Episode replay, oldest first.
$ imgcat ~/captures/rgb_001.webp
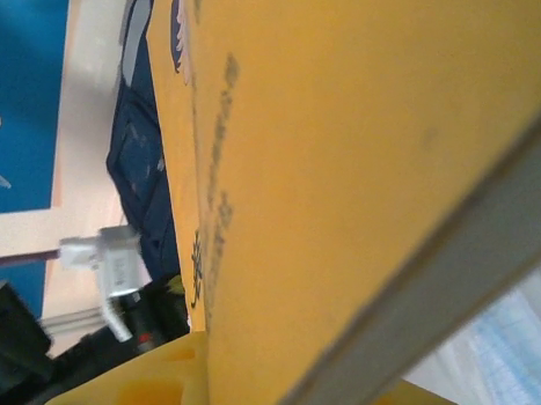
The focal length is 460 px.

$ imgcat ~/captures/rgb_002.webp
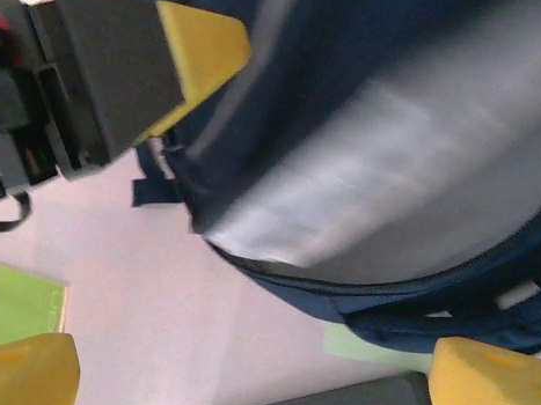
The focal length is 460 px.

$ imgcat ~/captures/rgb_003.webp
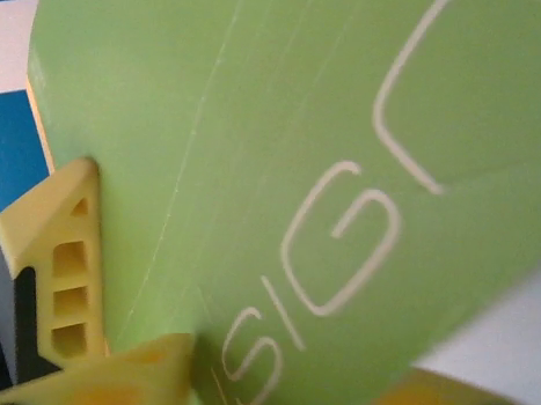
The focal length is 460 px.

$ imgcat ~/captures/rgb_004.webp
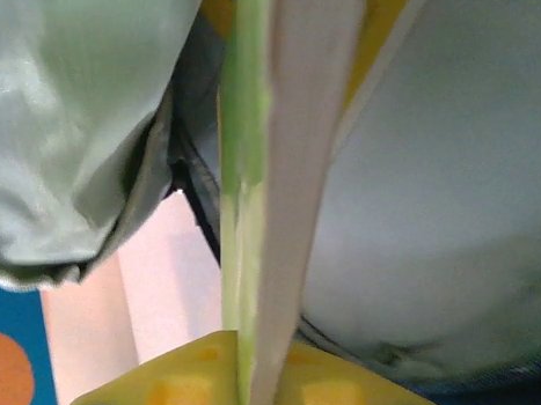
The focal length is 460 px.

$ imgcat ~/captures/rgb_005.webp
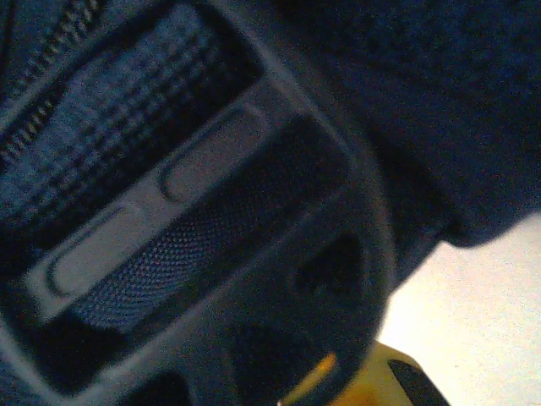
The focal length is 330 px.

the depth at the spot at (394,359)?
It's roughly 6.4 centimetres from the lens.

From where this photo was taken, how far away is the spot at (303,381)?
I'd say 5.6 centimetres.

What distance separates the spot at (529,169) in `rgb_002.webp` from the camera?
About 20.4 centimetres from the camera.

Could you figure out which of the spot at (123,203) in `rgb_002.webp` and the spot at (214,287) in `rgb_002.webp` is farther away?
Looks like the spot at (123,203) in `rgb_002.webp`.

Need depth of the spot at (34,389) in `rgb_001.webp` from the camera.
Estimated at 31.8 centimetres.

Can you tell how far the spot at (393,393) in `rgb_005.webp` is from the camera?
5.4 centimetres, roughly.

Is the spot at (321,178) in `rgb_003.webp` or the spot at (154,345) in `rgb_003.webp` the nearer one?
The nearer one is the spot at (321,178) in `rgb_003.webp`.

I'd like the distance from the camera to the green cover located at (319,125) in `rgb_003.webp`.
Looks like 6.2 centimetres.

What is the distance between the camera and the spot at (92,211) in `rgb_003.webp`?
I'd say 13.5 centimetres.

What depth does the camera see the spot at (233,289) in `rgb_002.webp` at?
37.3 centimetres.

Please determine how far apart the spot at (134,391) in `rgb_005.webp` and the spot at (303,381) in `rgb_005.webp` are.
Close to 2.8 centimetres.

